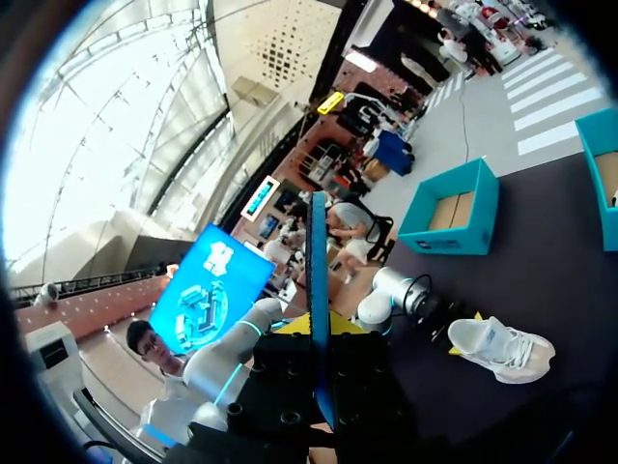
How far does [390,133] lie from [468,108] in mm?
1628

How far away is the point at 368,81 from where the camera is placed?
494.7cm

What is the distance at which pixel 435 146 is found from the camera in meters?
2.86

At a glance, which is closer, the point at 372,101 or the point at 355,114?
the point at 372,101

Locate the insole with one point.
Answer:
(317, 280)

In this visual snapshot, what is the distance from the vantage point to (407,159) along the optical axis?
333.5cm

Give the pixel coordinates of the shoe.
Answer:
[502,350]

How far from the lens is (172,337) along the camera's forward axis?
1045 millimetres

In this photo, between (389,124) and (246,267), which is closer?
(246,267)

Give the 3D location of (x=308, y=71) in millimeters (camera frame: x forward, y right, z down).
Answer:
(4693, -429, -5119)

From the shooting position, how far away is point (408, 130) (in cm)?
435.6

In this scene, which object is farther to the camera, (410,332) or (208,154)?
(208,154)

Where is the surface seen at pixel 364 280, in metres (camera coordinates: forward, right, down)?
(2.590, 0.551, 0.561)

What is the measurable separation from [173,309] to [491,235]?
5.949ft

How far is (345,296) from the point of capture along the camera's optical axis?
2857mm

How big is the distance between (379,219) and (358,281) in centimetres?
96.5

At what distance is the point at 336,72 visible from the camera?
196.24 inches

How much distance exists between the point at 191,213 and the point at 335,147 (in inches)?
204.04

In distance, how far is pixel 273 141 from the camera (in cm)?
667.1
